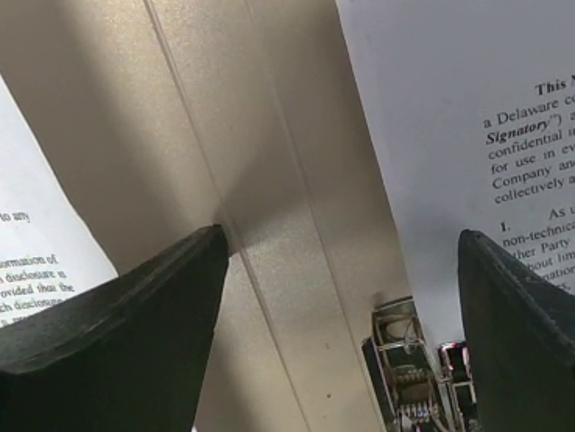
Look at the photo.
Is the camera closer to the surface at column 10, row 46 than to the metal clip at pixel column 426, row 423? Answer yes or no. Yes.
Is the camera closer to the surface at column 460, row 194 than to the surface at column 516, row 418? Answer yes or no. No.
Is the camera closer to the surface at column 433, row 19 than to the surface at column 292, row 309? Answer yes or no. Yes.
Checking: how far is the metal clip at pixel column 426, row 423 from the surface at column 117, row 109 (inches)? Best guess: 4.7 in.
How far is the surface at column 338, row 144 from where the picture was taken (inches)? It's about 5.6 in away.
